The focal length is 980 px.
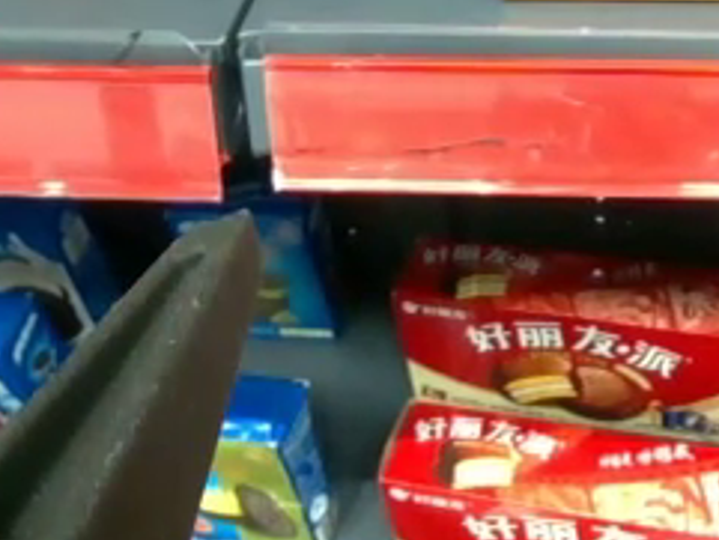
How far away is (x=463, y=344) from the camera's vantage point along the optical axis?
577 millimetres

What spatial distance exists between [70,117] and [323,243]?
37.5 centimetres

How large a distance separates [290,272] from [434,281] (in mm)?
132

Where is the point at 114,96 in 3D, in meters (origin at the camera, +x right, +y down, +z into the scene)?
(-0.070, -0.051, 0.305)

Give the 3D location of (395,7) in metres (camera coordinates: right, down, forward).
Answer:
(0.012, -0.079, 0.295)

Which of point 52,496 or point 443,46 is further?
point 443,46

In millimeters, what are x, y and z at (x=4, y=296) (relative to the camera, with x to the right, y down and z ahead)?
(-204, 16, 623)

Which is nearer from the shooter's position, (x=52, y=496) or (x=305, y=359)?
(x=52, y=496)

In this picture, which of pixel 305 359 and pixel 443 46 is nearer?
pixel 443 46

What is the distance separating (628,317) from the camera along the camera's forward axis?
0.531m

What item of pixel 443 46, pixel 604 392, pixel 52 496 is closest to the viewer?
pixel 52 496

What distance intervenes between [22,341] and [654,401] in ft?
1.215

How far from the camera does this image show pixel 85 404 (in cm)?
9.5

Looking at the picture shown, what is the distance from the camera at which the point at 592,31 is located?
0.878ft

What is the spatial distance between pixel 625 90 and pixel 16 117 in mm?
182

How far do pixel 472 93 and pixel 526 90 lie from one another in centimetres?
1.6

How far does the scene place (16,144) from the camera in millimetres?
319

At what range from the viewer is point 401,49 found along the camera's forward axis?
0.948 ft

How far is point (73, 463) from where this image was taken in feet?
0.293

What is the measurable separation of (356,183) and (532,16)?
0.075 metres

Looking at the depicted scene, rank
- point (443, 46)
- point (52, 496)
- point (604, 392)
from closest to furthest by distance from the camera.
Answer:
1. point (52, 496)
2. point (443, 46)
3. point (604, 392)

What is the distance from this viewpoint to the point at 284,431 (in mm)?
534

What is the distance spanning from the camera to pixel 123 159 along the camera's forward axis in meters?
0.313
